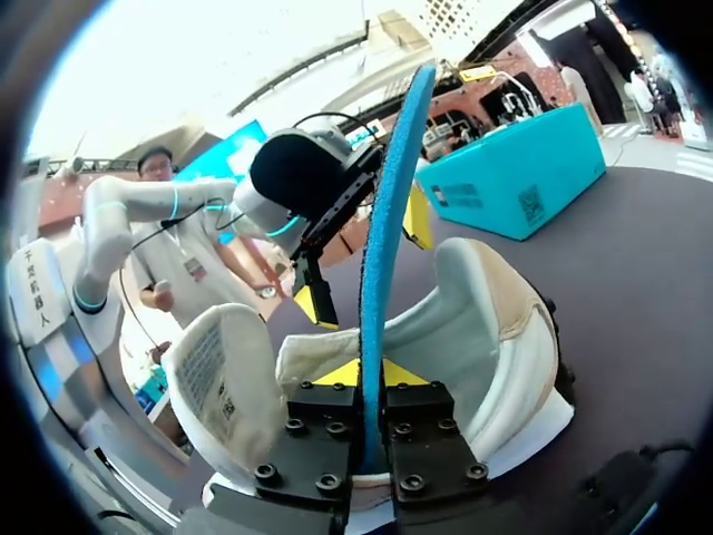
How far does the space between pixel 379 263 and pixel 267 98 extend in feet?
21.718

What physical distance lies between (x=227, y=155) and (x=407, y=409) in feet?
5.497

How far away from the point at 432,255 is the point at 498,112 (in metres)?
6.151

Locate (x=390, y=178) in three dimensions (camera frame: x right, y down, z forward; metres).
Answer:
(0.006, -0.029, 0.068)

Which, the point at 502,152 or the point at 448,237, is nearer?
the point at 502,152

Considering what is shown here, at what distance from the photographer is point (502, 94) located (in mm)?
3503

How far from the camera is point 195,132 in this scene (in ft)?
11.341

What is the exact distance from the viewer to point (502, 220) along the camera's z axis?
0.977ft

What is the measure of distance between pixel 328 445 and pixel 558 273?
9.79 inches

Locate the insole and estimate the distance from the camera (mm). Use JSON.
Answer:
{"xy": [396, 188], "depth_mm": 68}

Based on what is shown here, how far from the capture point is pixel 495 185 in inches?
10.49

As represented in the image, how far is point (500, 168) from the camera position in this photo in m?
0.243

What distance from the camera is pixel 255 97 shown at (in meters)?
4.015

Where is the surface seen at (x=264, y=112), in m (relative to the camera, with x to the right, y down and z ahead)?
(-2.734, -4.130, 4.461)

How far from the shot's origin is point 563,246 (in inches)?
8.25

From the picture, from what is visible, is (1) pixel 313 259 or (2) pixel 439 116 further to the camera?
(2) pixel 439 116

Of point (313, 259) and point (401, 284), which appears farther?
point (401, 284)

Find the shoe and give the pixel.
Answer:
(490,323)

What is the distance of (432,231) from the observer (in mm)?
553
